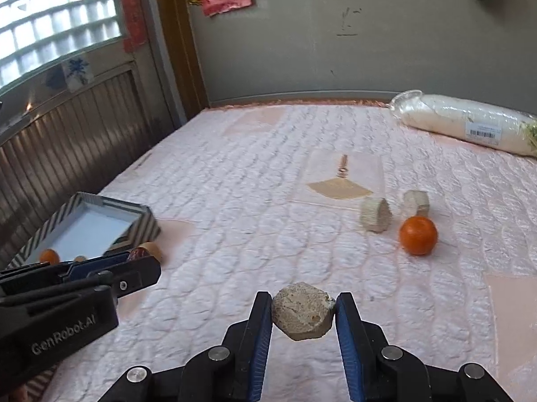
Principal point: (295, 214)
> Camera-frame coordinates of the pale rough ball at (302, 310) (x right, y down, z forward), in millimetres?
(2, 32, 110)
